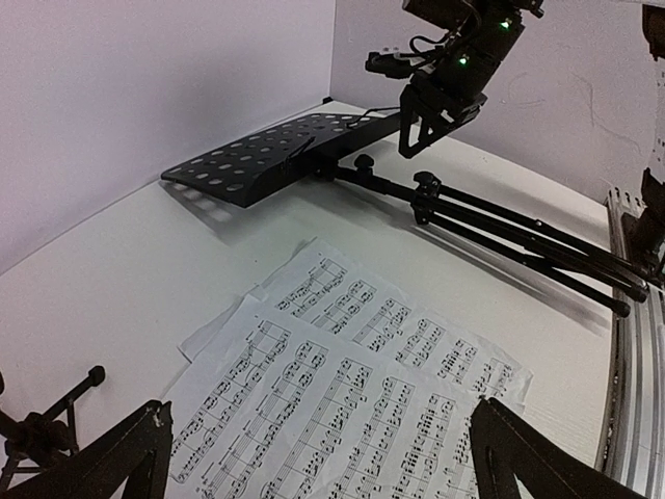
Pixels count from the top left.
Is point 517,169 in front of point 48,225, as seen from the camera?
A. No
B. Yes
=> A
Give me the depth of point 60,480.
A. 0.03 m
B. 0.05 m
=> B
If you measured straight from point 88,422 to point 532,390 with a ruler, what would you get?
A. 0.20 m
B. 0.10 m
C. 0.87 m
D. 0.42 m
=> D
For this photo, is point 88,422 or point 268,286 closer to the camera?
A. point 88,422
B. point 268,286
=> A
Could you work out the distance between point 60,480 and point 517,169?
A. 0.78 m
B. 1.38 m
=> A
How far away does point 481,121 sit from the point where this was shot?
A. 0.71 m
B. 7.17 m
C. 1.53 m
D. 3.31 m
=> A
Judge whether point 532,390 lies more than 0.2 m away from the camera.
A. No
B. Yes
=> B
